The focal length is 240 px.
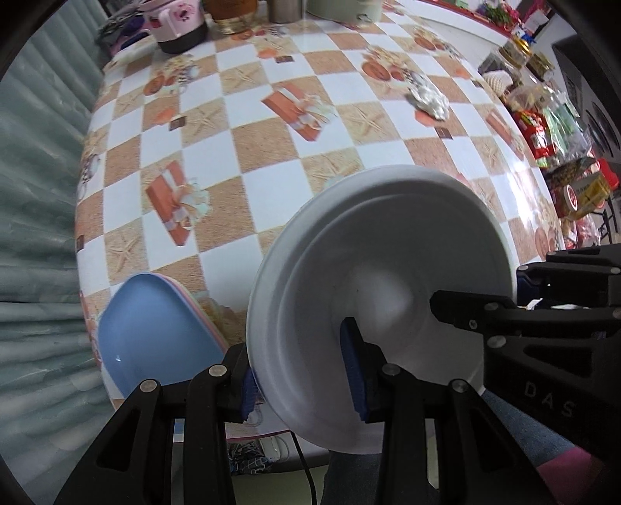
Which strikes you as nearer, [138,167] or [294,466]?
[138,167]

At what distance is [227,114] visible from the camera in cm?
27.3

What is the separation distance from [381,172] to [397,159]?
0.236 meters

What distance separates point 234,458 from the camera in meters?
0.642

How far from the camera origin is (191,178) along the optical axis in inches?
10.18

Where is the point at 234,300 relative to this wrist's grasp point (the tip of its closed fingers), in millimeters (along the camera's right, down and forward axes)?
(-77, 4, 116)

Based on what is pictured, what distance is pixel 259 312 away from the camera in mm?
90

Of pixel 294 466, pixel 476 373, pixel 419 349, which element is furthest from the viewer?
pixel 294 466

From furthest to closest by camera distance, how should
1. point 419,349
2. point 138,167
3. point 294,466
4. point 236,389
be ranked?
point 294,466 > point 138,167 > point 419,349 > point 236,389

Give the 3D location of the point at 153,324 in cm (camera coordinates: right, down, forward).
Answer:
(-16.4, 6.5, 21.0)

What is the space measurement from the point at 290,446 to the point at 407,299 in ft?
2.887

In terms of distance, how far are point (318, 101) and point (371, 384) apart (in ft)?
1.139

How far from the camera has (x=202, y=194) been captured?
10.13 inches

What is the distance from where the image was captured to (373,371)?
0.080 meters

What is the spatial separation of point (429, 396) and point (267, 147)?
0.296m

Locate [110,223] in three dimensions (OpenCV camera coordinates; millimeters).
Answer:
(-268, -56, 241)

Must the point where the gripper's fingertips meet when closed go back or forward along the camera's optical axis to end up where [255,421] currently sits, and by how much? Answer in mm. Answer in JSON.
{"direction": "forward", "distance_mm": 91}

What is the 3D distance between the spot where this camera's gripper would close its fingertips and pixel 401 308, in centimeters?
6.3

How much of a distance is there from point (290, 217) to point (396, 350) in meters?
0.180

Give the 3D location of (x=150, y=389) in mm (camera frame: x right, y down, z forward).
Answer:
(-56, 44, 63)

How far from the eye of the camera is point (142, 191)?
25.1 centimetres

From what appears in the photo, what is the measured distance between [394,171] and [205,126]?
0.294 m

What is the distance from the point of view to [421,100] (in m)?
0.289

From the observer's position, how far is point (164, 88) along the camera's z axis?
0.273 meters

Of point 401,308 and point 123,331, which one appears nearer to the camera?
point 401,308

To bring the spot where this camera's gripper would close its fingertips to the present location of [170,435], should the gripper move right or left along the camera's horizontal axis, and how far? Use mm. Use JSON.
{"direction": "left", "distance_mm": 48}

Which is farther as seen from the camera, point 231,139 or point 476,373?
point 231,139
